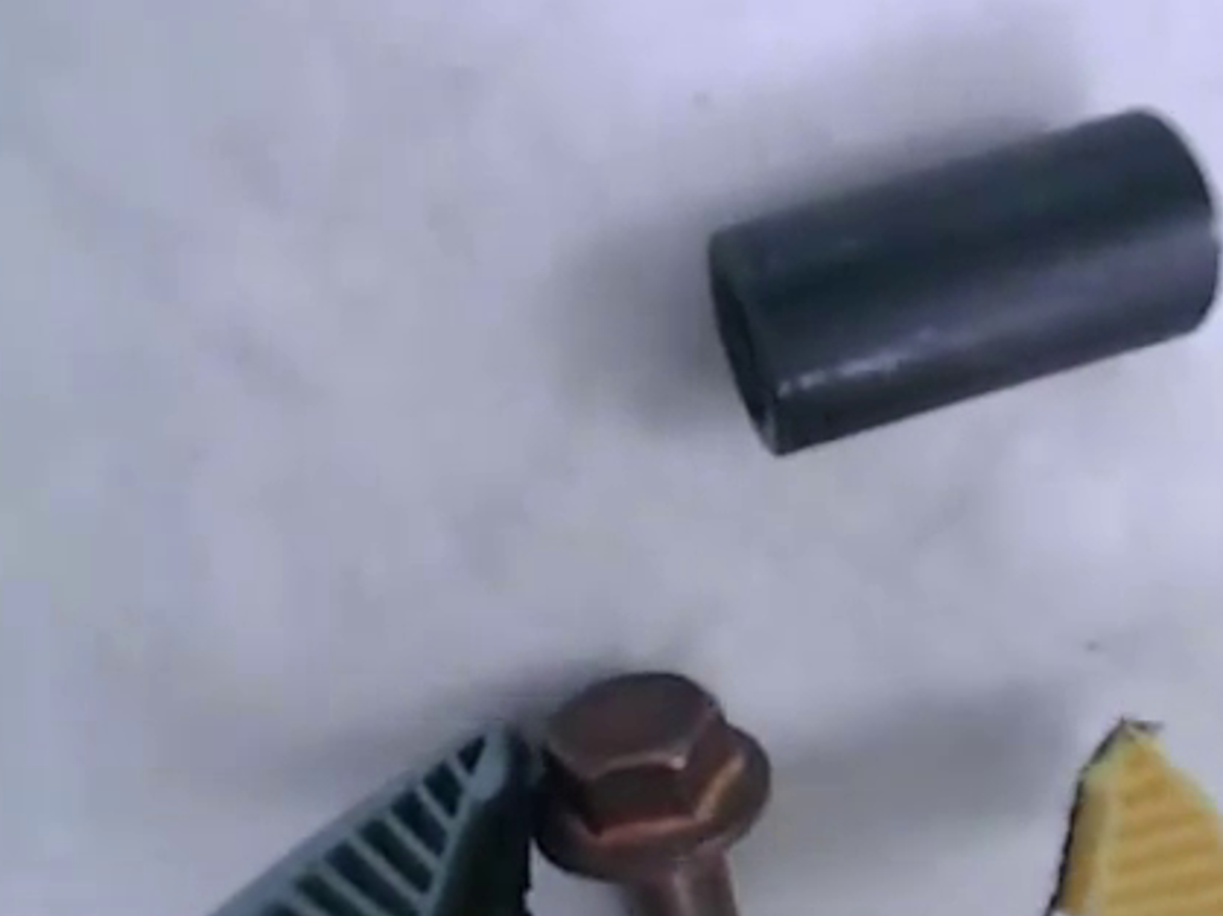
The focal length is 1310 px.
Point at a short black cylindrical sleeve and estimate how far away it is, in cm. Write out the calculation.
Location: (964, 278)
Opposite edges: (723, 349), (1213, 202)
Span in pixels = √((1213 - 723)² + (349 - 202)²) = 512 px
True span ≈ 4.1 cm
Distance from the camera = focal length · true span / span in pixels = 1310 · 4.1 / 512 = 10.5 cm
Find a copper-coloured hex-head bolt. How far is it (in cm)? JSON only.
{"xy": [661, 786], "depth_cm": 11.9}
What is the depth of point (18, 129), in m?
0.107
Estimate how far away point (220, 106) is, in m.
0.108
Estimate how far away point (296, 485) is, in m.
0.118
